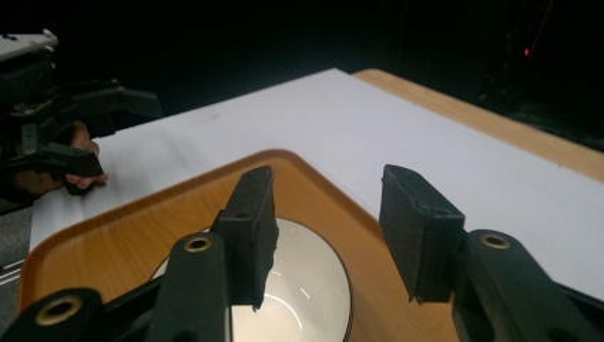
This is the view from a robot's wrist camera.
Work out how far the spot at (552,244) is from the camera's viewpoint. 258 mm
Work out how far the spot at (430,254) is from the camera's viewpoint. 72 mm
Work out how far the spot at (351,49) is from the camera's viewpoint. 1301 mm
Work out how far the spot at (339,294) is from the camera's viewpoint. 164 mm
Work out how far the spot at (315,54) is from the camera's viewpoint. 1209 mm
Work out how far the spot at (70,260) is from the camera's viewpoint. 266 mm
